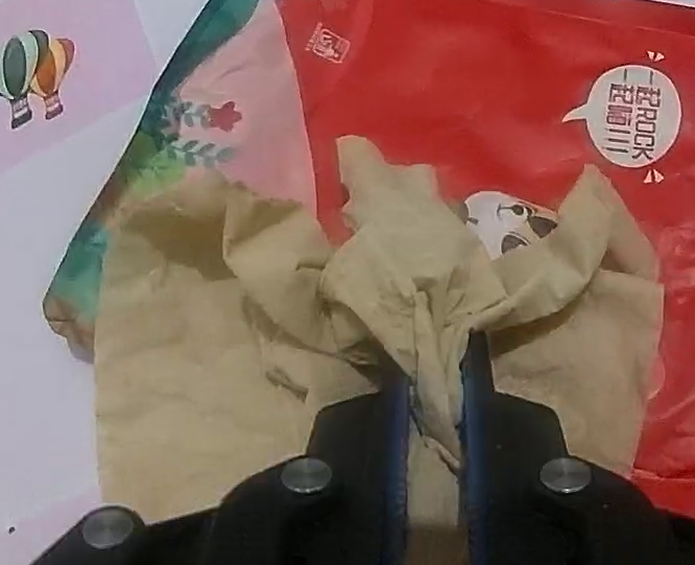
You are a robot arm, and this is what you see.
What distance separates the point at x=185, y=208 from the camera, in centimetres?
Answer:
13.6 centimetres.
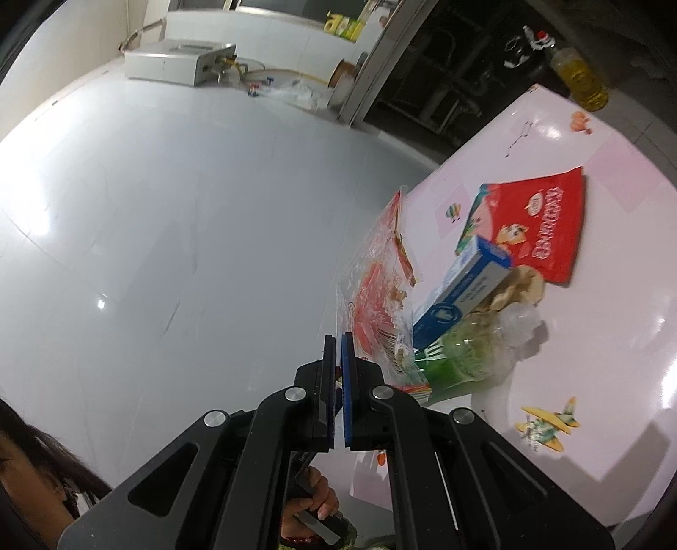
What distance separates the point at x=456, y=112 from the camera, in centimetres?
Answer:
117.1 centimetres.
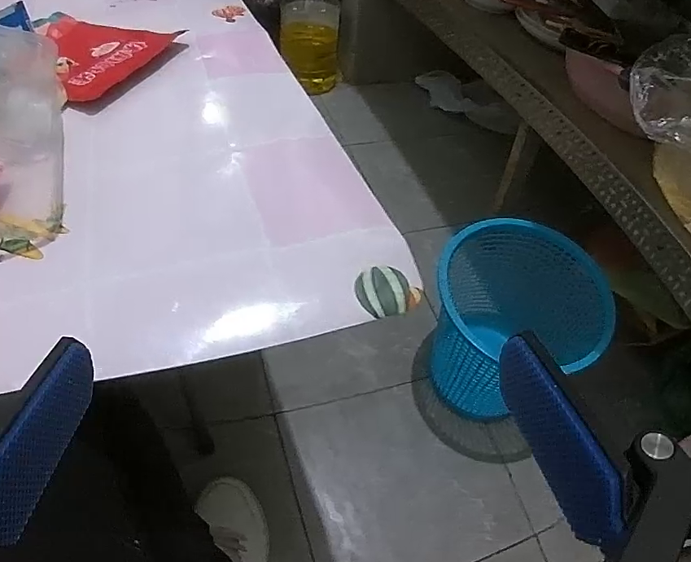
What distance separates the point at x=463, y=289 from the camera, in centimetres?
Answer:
76.1 centimetres.
